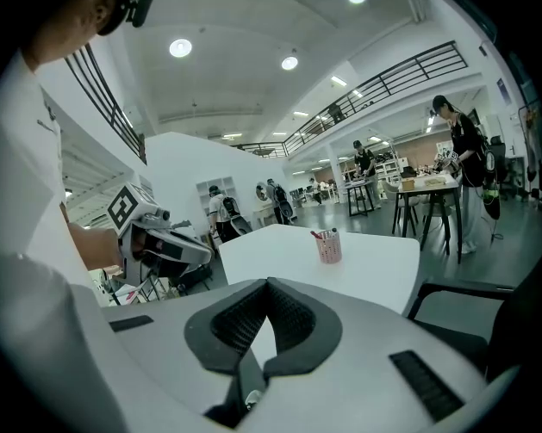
1. Which sits in front relative to the camera, pixel (x=343, y=198) or pixel (x=284, y=275)?
Pixel (x=284, y=275)
2. Relative to the camera, is pixel (x=369, y=159) nearer than pixel (x=190, y=286)?
No
3. Please report how much more distance separates the camera from pixel (x=277, y=176) than from pixel (x=171, y=167). Measure in m.
1.79 m
4. Depth reading at pixel (x=166, y=149)? Measure in m.
2.62 m
5. Based on this photo, what's the distance between pixel (x=277, y=176) and pixel (x=284, y=275)? Measure in m.
4.34 m
